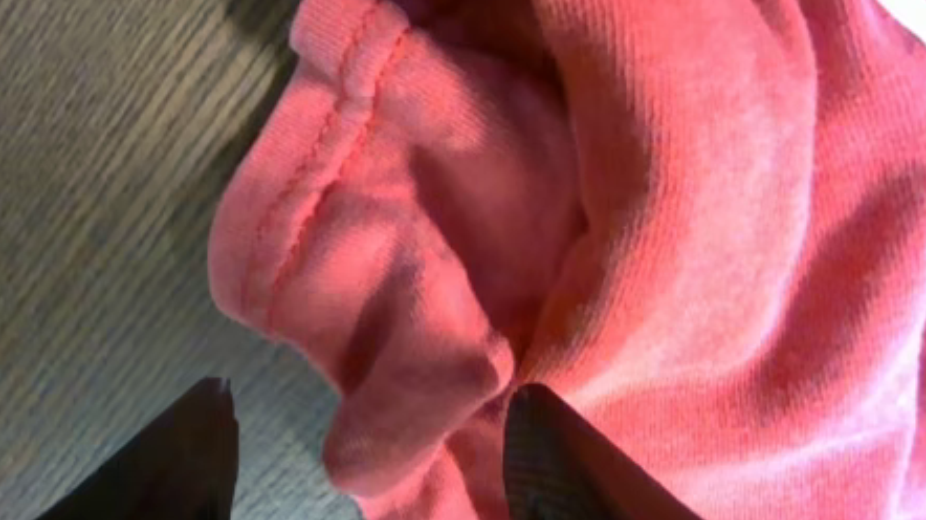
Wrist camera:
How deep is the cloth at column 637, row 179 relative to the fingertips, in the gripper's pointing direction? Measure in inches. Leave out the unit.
0.4
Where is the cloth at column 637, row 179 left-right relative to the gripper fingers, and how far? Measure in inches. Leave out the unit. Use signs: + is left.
-1.4
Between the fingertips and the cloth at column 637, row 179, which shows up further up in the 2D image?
the cloth at column 637, row 179
